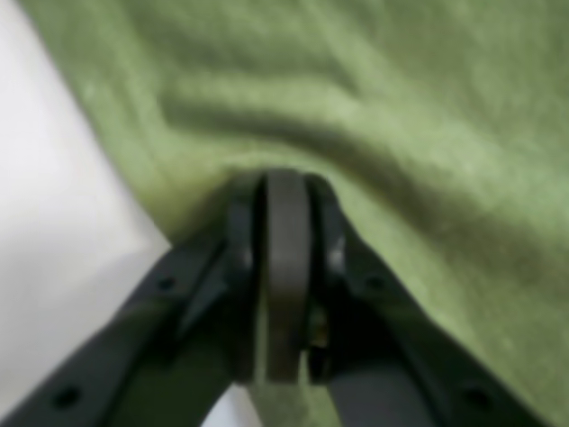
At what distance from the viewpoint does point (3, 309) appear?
0.15m

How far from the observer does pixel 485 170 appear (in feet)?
0.42

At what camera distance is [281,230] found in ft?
0.31

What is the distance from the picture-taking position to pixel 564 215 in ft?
0.41

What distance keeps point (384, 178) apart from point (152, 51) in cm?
6.9

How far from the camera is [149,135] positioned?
13.1cm

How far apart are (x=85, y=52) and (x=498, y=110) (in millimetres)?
109

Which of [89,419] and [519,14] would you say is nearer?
[89,419]

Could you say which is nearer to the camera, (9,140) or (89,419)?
(89,419)

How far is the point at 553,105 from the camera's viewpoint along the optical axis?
12.8 cm

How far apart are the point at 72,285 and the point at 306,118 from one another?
0.277 feet

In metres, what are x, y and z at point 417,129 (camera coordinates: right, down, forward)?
(0.034, -0.022, 0.128)

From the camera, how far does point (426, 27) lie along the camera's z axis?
126mm

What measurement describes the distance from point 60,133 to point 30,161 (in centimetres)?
1.3

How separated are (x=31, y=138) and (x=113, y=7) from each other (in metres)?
0.04

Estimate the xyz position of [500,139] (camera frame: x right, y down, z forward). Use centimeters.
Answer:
(5.6, -1.9, 12.9)

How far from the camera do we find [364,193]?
130 mm

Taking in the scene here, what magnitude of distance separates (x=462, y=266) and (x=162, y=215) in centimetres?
8.1

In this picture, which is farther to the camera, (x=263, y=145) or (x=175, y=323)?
(x=263, y=145)

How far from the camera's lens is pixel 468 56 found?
0.13 metres

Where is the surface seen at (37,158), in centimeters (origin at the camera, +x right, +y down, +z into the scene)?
(-7.0, -1.5, 13.9)
